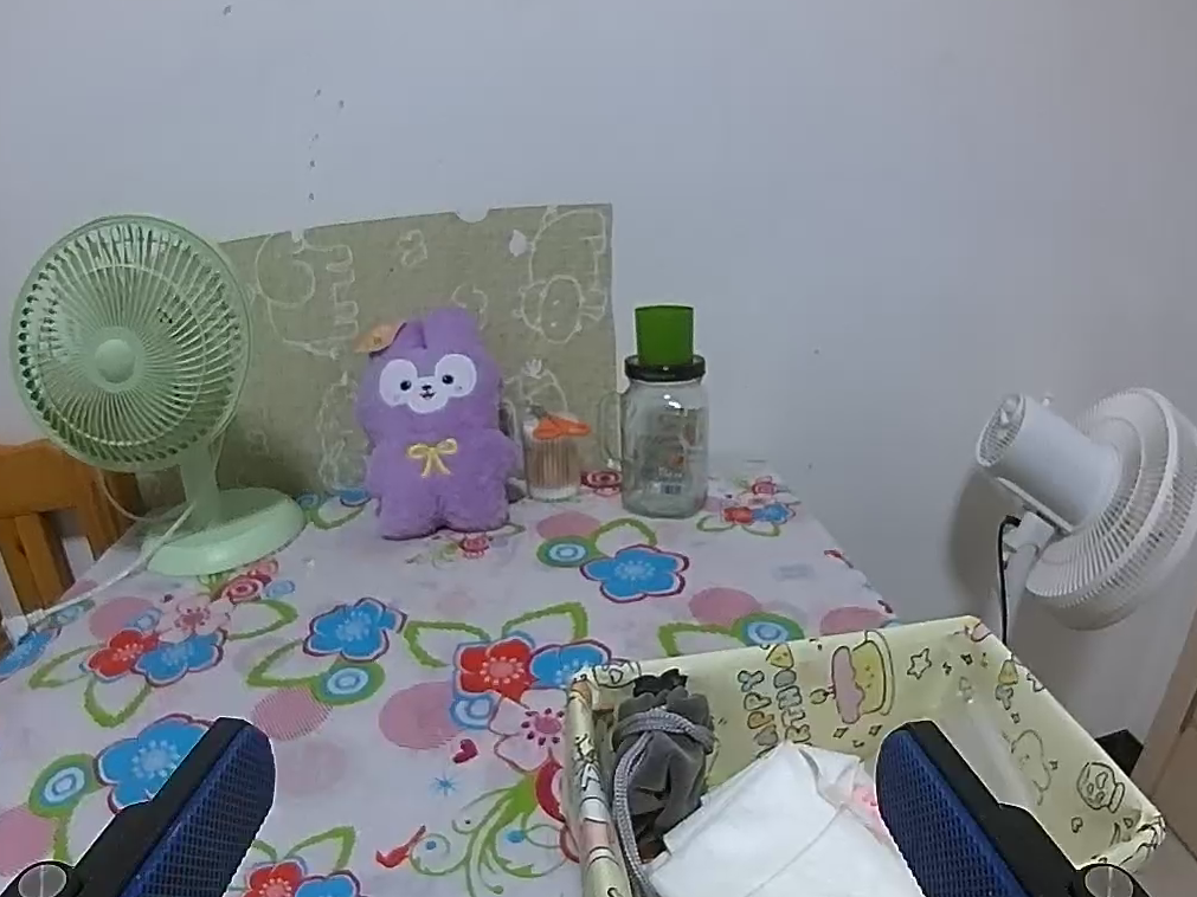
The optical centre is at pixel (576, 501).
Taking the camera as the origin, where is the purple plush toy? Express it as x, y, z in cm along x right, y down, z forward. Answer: [-11.4, -4.9, 63.6]
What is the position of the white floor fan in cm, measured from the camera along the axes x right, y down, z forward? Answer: [57.9, -3.7, 63.6]
